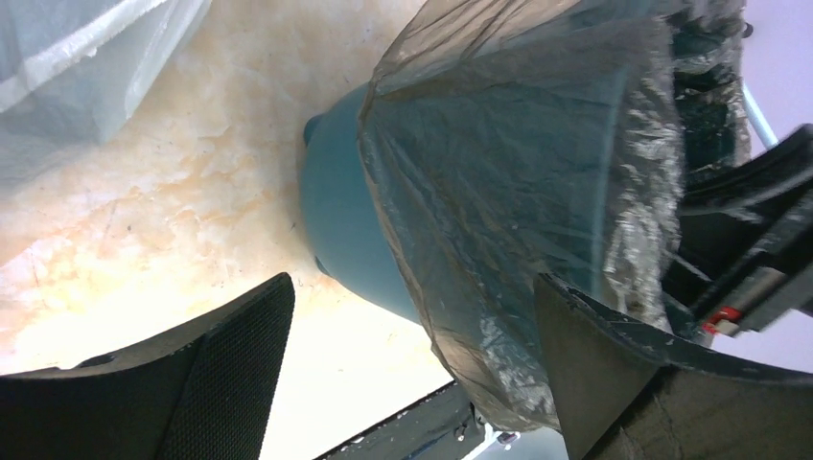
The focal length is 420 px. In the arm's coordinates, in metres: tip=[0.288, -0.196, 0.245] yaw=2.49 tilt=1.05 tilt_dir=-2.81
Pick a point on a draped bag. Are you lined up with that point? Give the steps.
Draped bag: pixel (499, 172)
Spot straight below the gripper: (203, 241)
Error right in the image ≈ 0.037 m
Error up in the image ≈ 0.041 m
Image right, in the arm's axes = (cos(yaw), sin(yaw)) = (cos(2.49), sin(2.49)) = (-0.795, 0.606)
Image up, in the arm's axes = (-sin(yaw), cos(yaw)) = (-0.606, -0.795)
Move = error right × image right + error up × image up = 0.037 × (-0.795, 0.606) + 0.041 × (-0.606, -0.795) = (-0.054, -0.010) m
Goal = tip + move = (0.288, -0.196) + (-0.054, -0.010) = (0.234, -0.206) m
Length of the move = √((-0.054)² + (-0.010)²) = 0.055 m
Lined up (within 0.02 m)? 0.055 ≥ 0.02, so no
